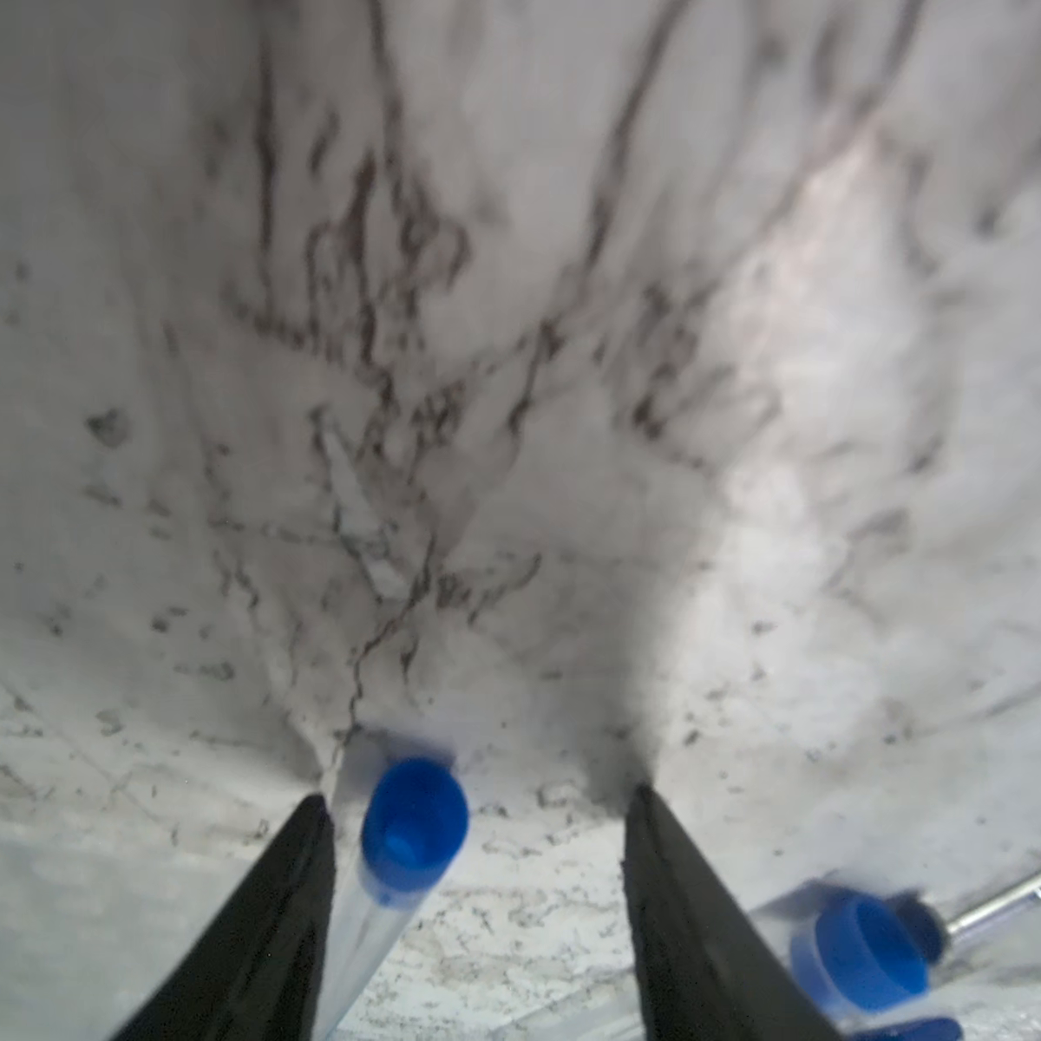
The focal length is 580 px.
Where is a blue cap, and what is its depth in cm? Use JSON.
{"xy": [872, 959], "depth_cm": 10.2}
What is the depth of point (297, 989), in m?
0.080
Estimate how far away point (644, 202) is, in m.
0.043
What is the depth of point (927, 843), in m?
0.098
